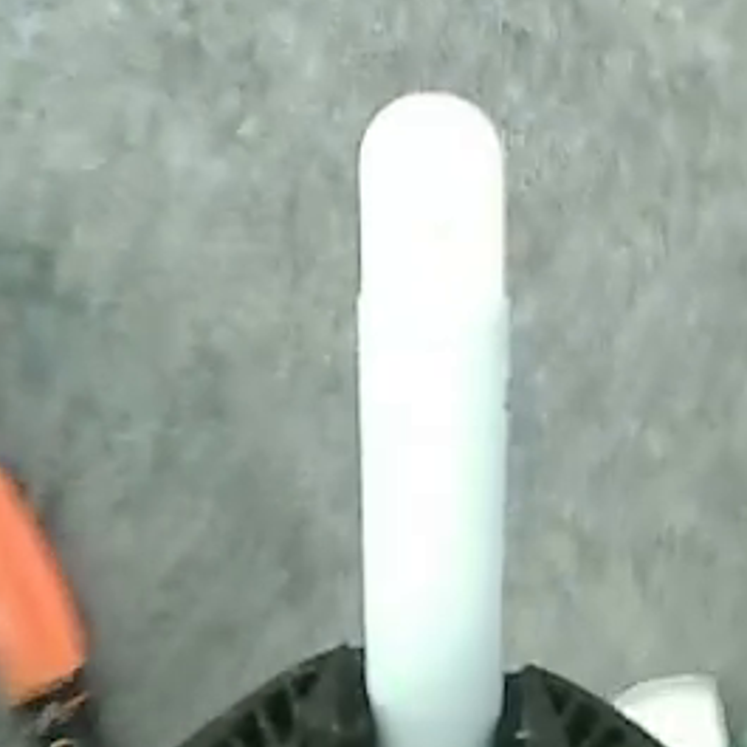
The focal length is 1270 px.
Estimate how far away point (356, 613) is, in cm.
23.4
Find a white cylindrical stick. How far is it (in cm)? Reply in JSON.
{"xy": [429, 164], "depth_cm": 10.6}
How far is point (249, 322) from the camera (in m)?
0.227
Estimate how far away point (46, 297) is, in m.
0.223
